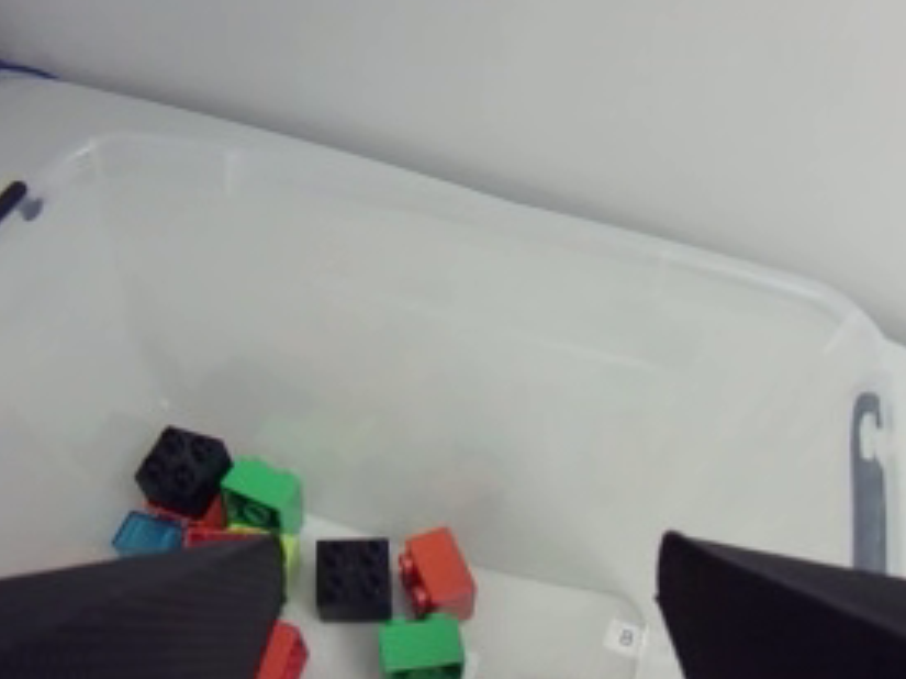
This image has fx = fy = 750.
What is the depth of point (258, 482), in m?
0.314
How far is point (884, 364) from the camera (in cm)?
19.0
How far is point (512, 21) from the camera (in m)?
0.435
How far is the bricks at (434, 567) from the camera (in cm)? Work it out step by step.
Real size: about 3.5 cm
Edge pixels: (422, 531), (449, 612)
Apparent size = sqrt((449 - 422)^2 + (612 - 531)^2) = 85 px
Depth = focal length * real size / apparent size = 750 * 3.5 / 85 = 30.9 cm
